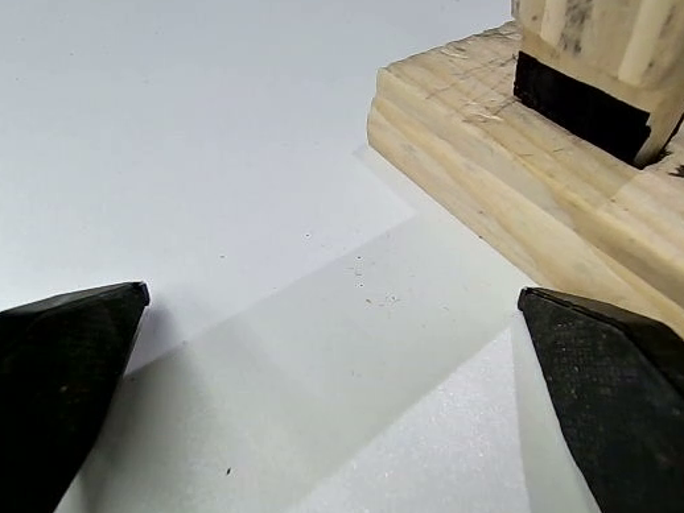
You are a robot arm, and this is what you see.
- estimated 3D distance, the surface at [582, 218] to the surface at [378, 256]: 5.0 centimeters
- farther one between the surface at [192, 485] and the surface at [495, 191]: the surface at [495, 191]
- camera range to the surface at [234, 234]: 11.4 centimeters
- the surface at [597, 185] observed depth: 9.1 centimeters
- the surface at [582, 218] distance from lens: 9.0 centimeters
